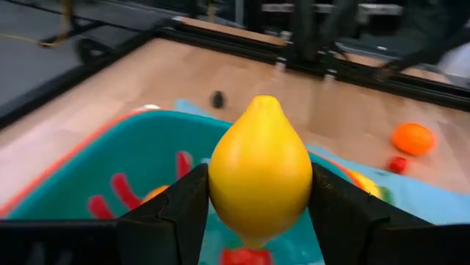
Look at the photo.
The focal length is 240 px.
The width of the yellow lemon-shaped fruit at 260,166 is 0.043 m.
As for the light-blue cloth and the yellow lemon-shaped fruit at 260,166, the farther away is the light-blue cloth.
The segment joining the yellow lemon-shaped fruit at 260,166 and the light-blue cloth at 438,205 has a length of 0.323 m.
